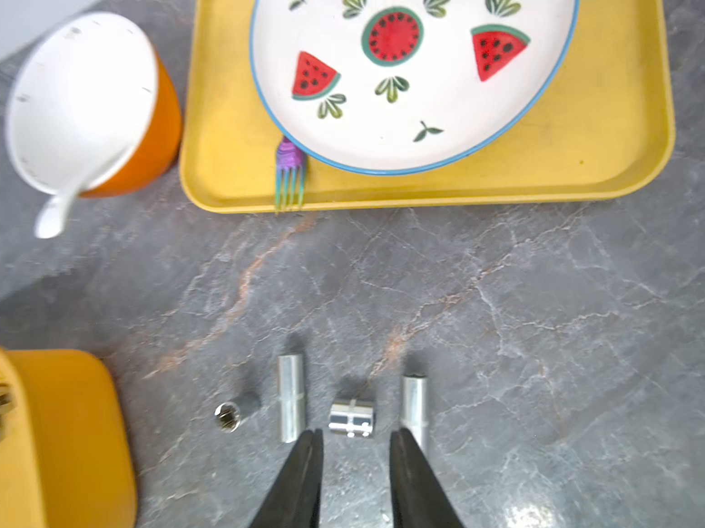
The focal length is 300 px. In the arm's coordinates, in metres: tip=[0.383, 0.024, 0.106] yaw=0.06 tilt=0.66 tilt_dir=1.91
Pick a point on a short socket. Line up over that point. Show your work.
Short socket: pixel (351, 418)
Spot straight below the gripper: (388, 385)
Offset right in the picture ~ -0.020 m
Offset up in the picture ~ -0.015 m
Picture right, in the arm's axes = (cos(yaw), sin(yaw)) = (cos(0.06), sin(0.06)) = (0.998, 0.060)
Picture up, in the arm's axes = (-sin(yaw), cos(yaw)) = (-0.060, 0.998)
Move = offset right * picture right + offset up * picture up = -0.020 * (0.998, 0.060) + (-0.015) * (-0.060, 0.998) = (-0.019, -0.016) m
New position = tip + move = (0.383, 0.024) + (-0.019, -0.016) = (0.364, 0.008) m
Length of the move = sqrt((-0.019)**2 + (-0.016)**2) = 0.025 m
Already lined up (within 0.02 m)? 0.025 >= 0.02, so no
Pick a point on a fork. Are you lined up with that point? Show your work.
Fork: pixel (290, 181)
Spot straight below the gripper: (388, 385)
Offset right in the picture ~ -0.067 m
Offset up in the picture ~ 0.128 m
Picture right, in the arm's axes = (cos(yaw), sin(yaw)) = (cos(0.06), sin(0.06)) = (0.998, 0.060)
Picture up, in the arm's axes = (-sin(yaw), cos(yaw)) = (-0.060, 0.998)
Move = offset right * picture right + offset up * picture up = -0.067 * (0.998, 0.060) + 0.128 * (-0.060, 0.998) = (-0.075, 0.124) m
New position = tip + move = (0.383, 0.024) + (-0.075, 0.124) = (0.308, 0.148) m
Length of the move = sqrt((-0.075)**2 + 0.124**2) = 0.145 m
Lined up (within 0.02 m)? 0.145 >= 0.02, so no
